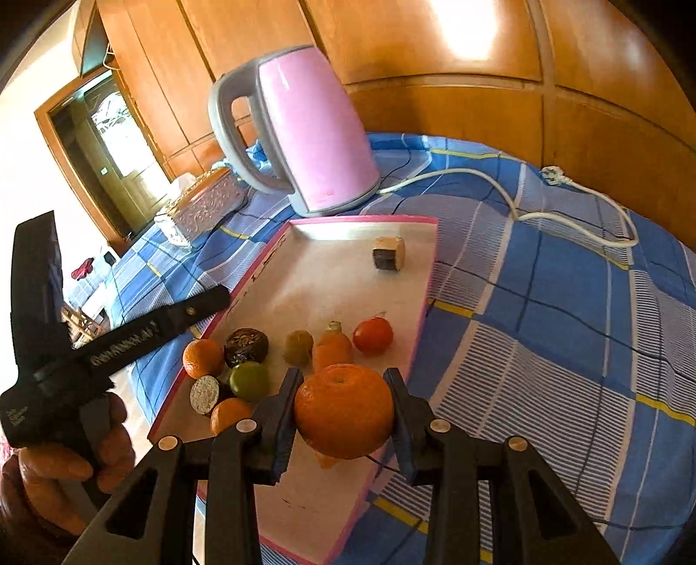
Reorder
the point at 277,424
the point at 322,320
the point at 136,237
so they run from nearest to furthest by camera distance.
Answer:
the point at 277,424 < the point at 322,320 < the point at 136,237

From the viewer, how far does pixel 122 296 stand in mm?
461

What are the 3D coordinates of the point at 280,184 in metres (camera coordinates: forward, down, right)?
(0.317, -0.153, -0.080)

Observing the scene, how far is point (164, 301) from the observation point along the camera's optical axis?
368mm

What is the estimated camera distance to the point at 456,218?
26.8 cm

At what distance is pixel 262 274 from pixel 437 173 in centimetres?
28.4

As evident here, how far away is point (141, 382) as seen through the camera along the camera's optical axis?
26.8 centimetres

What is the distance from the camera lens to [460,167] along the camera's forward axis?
0.356 m

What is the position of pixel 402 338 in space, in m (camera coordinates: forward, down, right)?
(0.206, 0.028, 0.047)

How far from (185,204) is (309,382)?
18.22 inches

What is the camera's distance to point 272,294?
286mm

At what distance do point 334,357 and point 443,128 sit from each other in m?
0.416

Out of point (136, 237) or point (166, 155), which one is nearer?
point (166, 155)

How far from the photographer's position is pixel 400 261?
24.6 centimetres

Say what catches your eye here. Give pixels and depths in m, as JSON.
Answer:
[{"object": "orange", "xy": [344, 412], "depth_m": 0.084}, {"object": "yellowish fruit", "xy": [298, 346], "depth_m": 0.206}]

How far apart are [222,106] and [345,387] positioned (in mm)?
304

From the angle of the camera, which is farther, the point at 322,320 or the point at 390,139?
the point at 390,139

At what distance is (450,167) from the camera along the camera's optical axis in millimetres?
367
